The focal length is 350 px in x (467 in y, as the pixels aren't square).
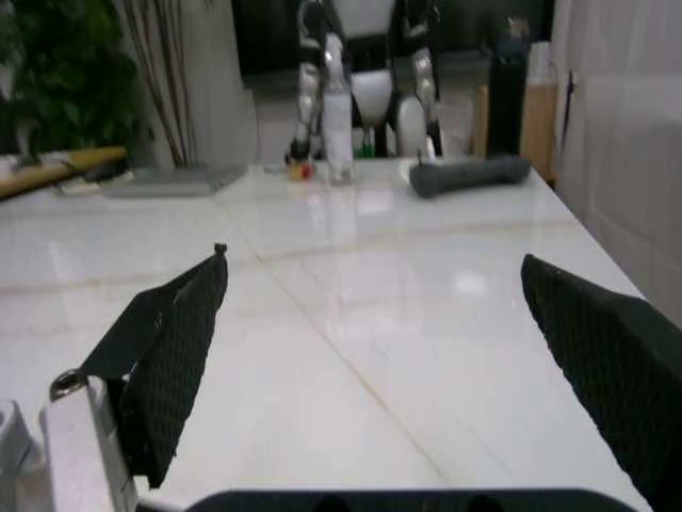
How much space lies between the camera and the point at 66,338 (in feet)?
1.228

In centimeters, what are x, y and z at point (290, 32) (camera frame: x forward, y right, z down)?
(224.6, -31.8, -110.7)

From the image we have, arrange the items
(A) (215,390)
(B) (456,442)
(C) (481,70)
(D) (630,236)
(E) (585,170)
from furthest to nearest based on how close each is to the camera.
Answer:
1. (C) (481,70)
2. (E) (585,170)
3. (D) (630,236)
4. (A) (215,390)
5. (B) (456,442)

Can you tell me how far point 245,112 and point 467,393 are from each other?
104.87 inches

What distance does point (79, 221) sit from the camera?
0.713m

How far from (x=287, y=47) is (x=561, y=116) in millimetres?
1685

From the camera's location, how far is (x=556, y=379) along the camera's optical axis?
26.2 centimetres

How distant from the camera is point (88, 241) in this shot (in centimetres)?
60.6

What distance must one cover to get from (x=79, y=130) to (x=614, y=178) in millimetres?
3065

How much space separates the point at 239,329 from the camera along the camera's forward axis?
356mm

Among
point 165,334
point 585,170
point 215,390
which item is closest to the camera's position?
point 165,334

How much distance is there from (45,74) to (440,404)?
3.013 metres

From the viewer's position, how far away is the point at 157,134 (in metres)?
2.877

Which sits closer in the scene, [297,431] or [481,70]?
[297,431]

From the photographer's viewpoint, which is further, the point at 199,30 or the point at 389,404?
the point at 199,30

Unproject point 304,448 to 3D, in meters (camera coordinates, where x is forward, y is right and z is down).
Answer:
(0.237, -0.024, 0.099)

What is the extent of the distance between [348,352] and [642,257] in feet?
4.510

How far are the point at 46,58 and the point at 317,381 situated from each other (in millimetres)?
2978

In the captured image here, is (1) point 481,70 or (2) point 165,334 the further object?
(1) point 481,70

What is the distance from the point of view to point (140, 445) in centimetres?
7.3

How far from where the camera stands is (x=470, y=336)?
31.3 cm

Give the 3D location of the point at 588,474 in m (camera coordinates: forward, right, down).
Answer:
(0.202, 0.149, 0.097)

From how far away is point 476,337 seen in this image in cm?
31.0
